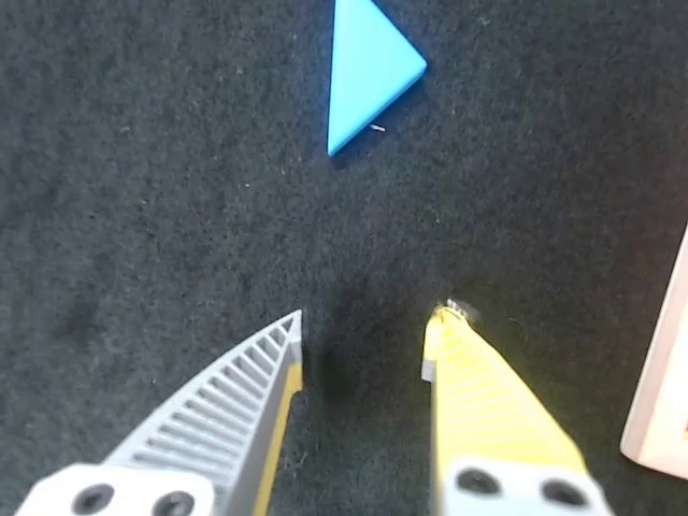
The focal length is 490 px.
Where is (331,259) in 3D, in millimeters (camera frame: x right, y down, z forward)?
(0, 2, 138)

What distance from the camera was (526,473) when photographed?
73 mm

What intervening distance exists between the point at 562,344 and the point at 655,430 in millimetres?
31

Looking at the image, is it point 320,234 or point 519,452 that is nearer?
point 519,452

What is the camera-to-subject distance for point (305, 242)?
0.453 ft

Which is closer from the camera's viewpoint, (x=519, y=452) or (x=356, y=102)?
(x=519, y=452)

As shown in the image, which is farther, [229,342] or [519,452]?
[229,342]

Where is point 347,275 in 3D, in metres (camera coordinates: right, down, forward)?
(0.004, 0.007, 0.138)

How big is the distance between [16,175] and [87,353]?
5.5 cm

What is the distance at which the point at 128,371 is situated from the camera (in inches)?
5.51

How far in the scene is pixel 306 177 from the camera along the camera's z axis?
5.42 inches

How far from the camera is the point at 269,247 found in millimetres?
138

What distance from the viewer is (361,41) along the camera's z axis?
0.130 meters

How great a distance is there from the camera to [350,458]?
0.139 meters

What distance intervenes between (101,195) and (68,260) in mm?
21

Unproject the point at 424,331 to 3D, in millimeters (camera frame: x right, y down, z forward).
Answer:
(25, 22, 133)

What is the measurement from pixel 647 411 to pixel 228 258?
12.1cm

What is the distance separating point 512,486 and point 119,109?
0.133 metres

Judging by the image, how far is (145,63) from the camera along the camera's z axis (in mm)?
139

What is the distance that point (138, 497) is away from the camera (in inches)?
2.69

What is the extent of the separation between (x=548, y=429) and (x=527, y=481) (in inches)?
0.58
